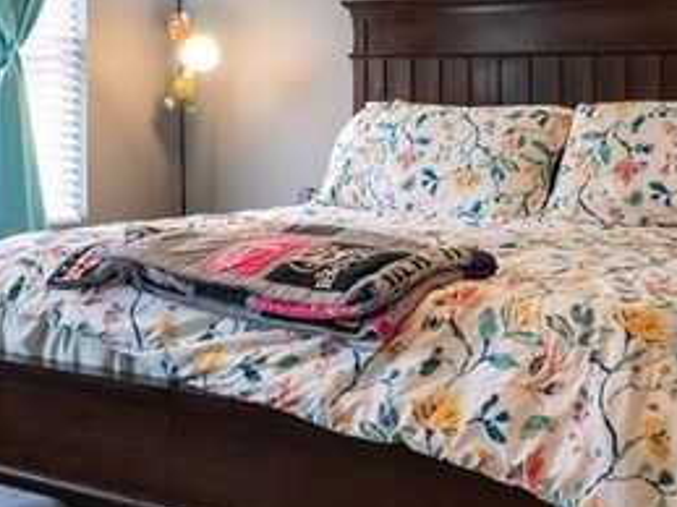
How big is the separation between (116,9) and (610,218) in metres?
2.35

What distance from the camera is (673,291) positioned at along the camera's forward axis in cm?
276

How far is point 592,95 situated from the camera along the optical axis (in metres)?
4.63

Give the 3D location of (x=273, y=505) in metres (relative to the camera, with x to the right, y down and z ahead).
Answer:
(-0.15, 0.56, 3.00)

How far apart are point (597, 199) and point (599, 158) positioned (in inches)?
5.8

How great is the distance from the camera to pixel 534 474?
2.53m

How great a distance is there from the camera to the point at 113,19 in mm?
5345

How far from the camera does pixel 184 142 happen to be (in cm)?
573

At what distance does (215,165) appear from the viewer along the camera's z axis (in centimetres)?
569

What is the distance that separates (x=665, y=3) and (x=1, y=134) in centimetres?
236

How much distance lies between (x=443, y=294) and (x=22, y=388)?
3.92 ft

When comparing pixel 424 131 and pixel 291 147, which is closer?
pixel 424 131

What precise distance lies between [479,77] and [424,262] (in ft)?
7.08

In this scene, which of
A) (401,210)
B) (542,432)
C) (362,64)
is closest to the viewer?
(542,432)

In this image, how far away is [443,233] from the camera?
12.1 ft

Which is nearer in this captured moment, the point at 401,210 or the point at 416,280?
the point at 416,280

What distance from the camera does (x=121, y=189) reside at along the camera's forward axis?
5454 millimetres

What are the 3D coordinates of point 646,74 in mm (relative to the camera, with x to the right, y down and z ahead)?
(1043, -609, 4517)

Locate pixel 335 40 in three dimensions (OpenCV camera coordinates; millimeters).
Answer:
(-10, -858, 5300)

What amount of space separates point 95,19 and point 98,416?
8.06 ft

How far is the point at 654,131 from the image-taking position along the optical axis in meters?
4.11

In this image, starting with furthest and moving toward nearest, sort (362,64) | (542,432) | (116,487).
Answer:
(362,64) → (116,487) → (542,432)

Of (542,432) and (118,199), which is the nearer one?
(542,432)
